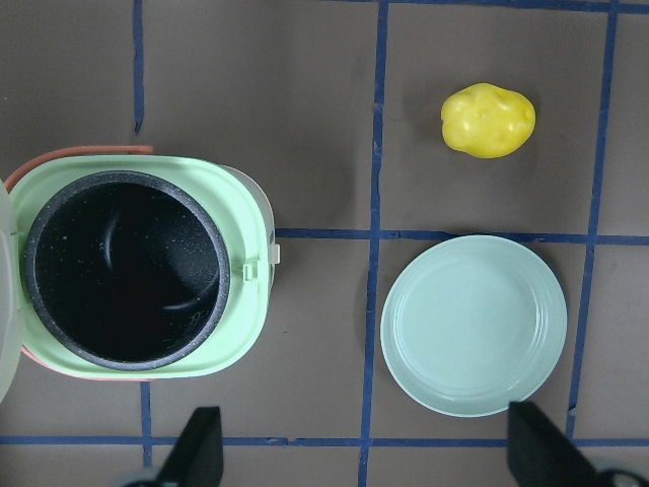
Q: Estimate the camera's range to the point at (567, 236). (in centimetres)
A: 50.8 cm
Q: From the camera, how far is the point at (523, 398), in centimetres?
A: 51.4 cm
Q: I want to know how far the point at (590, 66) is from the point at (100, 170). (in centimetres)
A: 47.5 cm
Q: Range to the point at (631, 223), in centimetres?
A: 50.8 cm
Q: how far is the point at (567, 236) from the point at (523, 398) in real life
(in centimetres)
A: 18.3 cm
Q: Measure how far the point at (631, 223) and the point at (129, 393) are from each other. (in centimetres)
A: 57.9 cm
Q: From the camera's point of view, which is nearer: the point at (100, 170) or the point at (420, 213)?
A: the point at (100, 170)
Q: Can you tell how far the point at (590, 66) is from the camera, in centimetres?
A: 48.3 cm
